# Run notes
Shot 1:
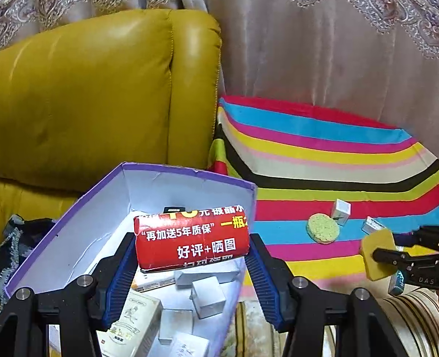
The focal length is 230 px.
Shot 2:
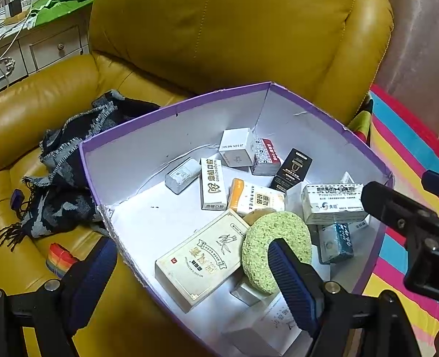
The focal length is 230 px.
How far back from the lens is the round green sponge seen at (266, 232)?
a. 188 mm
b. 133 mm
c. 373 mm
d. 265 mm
a
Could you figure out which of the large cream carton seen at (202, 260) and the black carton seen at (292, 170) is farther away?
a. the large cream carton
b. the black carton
b
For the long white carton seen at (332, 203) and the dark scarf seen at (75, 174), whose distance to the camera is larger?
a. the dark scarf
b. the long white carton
a
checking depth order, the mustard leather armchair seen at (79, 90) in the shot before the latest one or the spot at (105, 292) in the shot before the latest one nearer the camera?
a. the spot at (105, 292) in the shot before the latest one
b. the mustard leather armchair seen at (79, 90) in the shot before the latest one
a
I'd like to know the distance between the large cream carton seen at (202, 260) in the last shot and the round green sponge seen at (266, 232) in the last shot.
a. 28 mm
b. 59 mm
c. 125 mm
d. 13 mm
b
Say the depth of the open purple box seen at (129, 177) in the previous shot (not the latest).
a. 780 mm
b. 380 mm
b
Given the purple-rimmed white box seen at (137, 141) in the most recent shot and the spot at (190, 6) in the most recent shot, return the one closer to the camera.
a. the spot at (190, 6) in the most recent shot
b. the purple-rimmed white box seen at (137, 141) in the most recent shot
b
